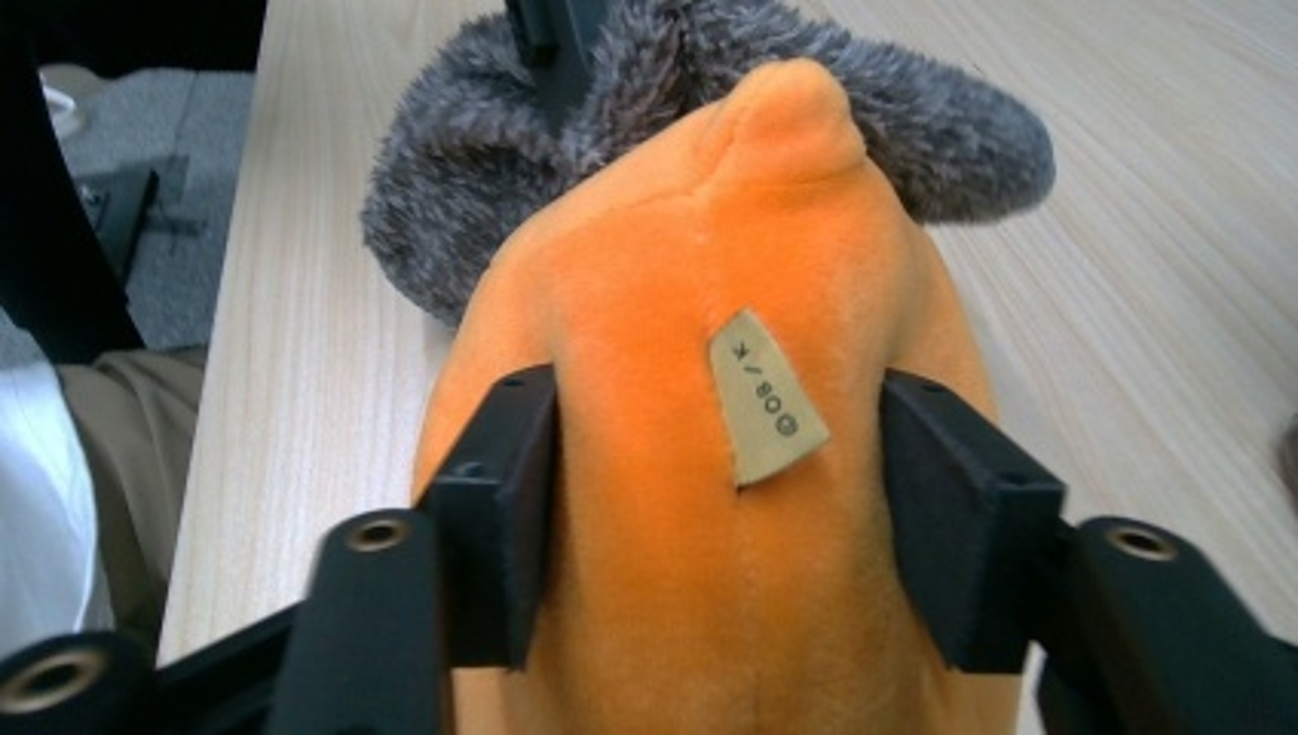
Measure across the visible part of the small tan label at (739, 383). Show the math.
Real size ≈ 1.8 cm
Endpoints: (714, 339), (786, 463)
Size in pixels = sqrt((786 - 714)^2 + (463 - 339)^2) = 143 px
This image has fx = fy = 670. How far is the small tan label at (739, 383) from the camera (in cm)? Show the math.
Distance = focal length * real size / size in pixels = 670 * 1.8 / 143 = 8.4 cm
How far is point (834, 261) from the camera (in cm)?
8.8
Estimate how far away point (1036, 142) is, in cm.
12.1
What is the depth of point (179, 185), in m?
1.231
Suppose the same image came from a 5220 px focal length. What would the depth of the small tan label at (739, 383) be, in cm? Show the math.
Distance = focal length * real size / size in pixels = 5220 * 1.8 / 143 = 65.7 cm
